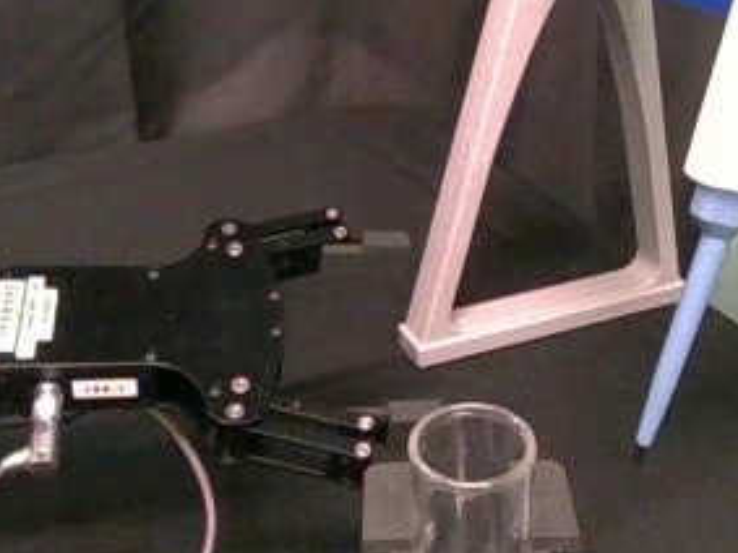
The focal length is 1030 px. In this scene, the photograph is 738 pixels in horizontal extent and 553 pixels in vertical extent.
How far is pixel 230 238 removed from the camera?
1.245 feet

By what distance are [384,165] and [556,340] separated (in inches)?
9.74

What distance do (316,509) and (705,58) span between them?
1.819 feet

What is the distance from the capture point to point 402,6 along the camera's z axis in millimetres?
815

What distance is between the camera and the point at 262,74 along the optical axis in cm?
80.8

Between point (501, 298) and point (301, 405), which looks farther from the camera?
point (501, 298)

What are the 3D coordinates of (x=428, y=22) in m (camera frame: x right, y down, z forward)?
(0.049, -0.209, 0.825)

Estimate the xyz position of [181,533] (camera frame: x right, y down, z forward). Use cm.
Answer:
(-7.5, 10.2, 42.5)

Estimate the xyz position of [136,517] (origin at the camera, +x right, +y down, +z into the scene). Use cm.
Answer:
(-9.4, 9.7, 43.2)

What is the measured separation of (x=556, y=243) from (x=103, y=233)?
28.9cm

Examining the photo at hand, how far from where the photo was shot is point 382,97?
856mm

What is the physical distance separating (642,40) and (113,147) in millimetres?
436

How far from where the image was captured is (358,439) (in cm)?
34.1

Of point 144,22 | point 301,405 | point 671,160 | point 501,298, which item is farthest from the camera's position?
point 671,160

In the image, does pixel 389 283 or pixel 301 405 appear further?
pixel 389 283

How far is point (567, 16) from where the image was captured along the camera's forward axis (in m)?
0.833

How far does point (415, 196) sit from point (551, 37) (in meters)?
0.228

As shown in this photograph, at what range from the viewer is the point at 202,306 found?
1.166 ft

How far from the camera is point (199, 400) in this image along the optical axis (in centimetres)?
33.9

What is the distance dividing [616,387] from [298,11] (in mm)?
421

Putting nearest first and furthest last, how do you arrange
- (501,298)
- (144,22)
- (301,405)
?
(301,405) < (501,298) < (144,22)

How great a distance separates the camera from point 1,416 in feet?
1.137

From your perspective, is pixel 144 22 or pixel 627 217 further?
pixel 627 217
